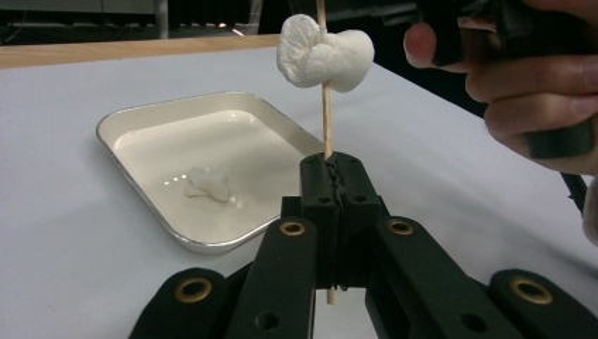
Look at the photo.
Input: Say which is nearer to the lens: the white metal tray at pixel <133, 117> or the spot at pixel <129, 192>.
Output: spot at pixel <129, 192>
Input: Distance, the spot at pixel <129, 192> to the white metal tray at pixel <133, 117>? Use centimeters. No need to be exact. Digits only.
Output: 7
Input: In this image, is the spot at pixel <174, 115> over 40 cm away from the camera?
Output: No.
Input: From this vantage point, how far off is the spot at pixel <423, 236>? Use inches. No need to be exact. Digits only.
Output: 3
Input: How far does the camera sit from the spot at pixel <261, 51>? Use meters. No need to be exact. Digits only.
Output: 0.46
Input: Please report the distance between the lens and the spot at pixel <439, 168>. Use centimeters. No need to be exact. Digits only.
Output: 33
